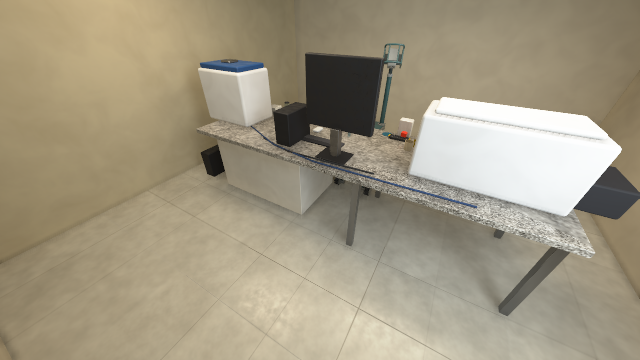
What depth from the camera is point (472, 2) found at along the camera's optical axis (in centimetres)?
314.2

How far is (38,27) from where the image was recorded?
1878 mm

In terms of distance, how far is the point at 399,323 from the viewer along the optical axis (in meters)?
1.698

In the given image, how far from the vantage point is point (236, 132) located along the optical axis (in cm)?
244.2

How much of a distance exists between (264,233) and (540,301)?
2.468 m

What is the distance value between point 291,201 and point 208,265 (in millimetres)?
1010

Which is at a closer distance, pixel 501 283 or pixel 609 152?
pixel 609 152

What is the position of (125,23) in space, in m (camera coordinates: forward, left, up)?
(2.332, 1.986, 1.598)

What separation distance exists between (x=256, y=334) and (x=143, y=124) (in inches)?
104.83

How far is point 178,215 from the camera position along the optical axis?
2617 millimetres

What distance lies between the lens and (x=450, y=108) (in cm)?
150.2

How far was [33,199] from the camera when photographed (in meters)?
2.135

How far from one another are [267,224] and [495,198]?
80.69 inches

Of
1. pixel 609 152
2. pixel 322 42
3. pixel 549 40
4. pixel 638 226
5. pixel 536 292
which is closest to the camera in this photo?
pixel 609 152

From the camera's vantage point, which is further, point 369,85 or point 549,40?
point 549,40

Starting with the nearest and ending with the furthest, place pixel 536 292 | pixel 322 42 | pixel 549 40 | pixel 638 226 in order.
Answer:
pixel 536 292, pixel 638 226, pixel 549 40, pixel 322 42

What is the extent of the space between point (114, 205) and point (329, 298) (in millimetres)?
2747

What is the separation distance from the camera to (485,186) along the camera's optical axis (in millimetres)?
1539

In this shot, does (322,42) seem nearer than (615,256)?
No

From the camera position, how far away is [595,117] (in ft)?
10.133

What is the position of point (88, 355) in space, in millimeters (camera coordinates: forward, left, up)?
(1517, 1538, -1166)

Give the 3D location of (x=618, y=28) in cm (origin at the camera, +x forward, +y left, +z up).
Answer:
(265.1, -346.5, 175.9)

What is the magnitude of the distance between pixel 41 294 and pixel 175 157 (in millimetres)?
1840
